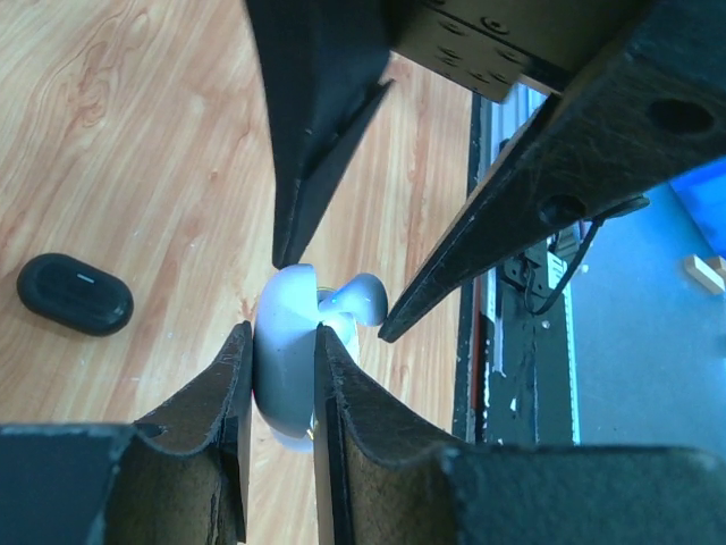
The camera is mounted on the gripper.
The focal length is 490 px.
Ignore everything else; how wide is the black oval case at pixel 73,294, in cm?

roughly 3.8cm

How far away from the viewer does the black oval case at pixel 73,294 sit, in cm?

roughly 28.5cm

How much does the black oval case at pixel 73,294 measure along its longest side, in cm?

roughly 6.5cm

